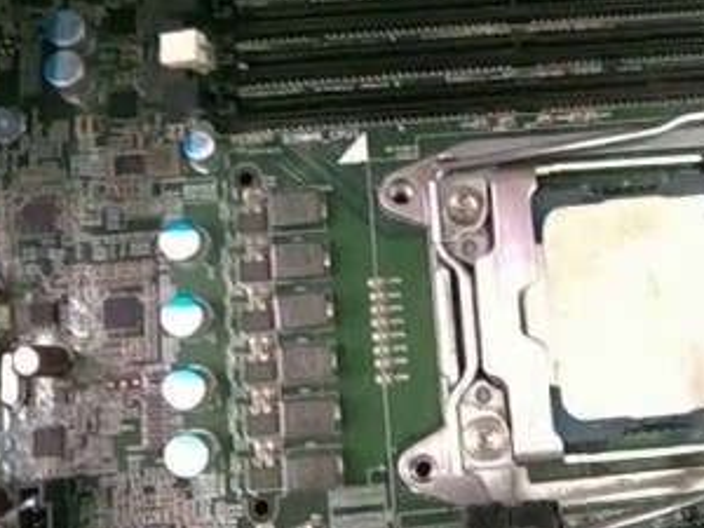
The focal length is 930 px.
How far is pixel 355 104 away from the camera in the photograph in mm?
198

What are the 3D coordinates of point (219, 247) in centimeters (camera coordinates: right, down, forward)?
(-2.7, -0.4, 19.8)

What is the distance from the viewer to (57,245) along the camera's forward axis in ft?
0.658

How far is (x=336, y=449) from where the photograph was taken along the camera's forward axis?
19.0 cm

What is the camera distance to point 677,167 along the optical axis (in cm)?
19.1

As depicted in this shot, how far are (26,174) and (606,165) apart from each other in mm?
122

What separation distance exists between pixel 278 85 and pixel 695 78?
91mm

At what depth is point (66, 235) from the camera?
201 mm

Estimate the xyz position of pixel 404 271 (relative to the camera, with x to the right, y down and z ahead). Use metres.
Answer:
(0.011, 0.001, 0.196)

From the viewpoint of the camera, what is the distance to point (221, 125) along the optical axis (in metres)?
0.196

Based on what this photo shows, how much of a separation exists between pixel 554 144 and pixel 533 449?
0.063m

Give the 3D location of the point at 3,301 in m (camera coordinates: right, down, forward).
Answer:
(-0.071, 0.007, 0.200)

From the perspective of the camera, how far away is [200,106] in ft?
0.607

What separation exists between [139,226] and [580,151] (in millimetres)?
94

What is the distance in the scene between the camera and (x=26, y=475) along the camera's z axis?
0.639 feet

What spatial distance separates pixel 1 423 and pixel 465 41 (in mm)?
123

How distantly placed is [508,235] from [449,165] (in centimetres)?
1.9

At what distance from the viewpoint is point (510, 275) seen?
7.41 inches

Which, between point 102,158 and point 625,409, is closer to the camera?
point 625,409
